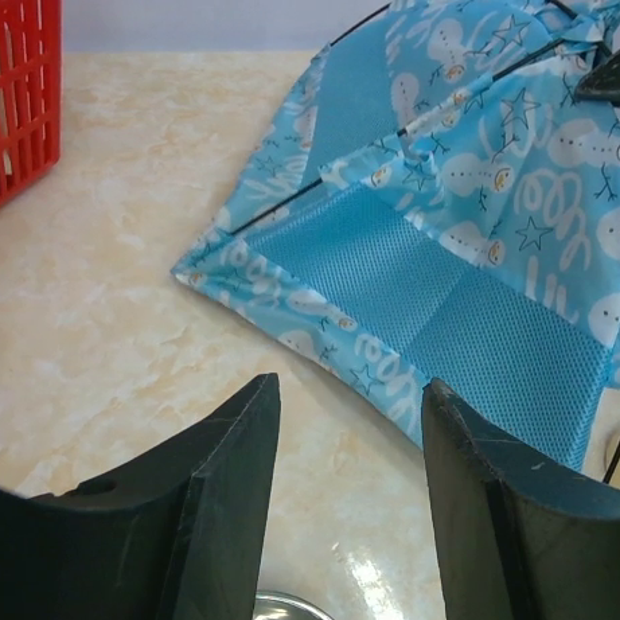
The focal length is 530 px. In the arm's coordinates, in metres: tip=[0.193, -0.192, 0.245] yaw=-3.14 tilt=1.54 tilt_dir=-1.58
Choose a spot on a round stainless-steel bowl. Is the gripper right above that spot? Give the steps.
Round stainless-steel bowl: at (285, 619)
Going straight down, the gripper lands at: (248, 576)
Gap right in the picture ≈ 0.021 m
Gap up in the picture ≈ -0.027 m
Picture right, in the arm's axes = (cos(yaw), sin(yaw)) = (cos(-3.14), sin(-3.14)) = (-1.000, -0.002)
Picture up, in the arm's axes = (-sin(yaw), cos(yaw)) = (0.002, -1.000)
Move = gap right * picture right + gap up * picture up = 0.021 * (-1.000, -0.002) + (-0.027) * (0.002, -1.000) = (-0.021, 0.027) m
New position = tip + move = (0.193, -0.192) + (-0.021, 0.027) = (0.172, -0.165) m
Length of the move = sqrt((-0.021)^2 + 0.027^2) = 0.034 m
Lined up (within 0.02 m)? 0.034 >= 0.02, so no
